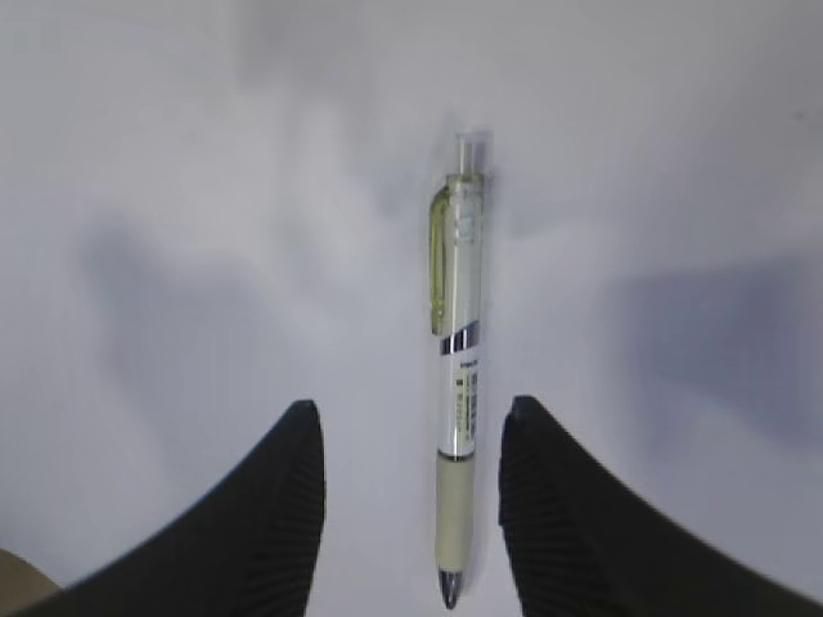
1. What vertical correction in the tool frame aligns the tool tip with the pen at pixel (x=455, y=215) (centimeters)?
up by 1.7
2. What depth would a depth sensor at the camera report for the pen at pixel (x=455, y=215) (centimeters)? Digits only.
17.8
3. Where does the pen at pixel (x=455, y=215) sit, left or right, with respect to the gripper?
right
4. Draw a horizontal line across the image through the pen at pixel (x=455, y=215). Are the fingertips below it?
yes
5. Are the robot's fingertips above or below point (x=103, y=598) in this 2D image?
above
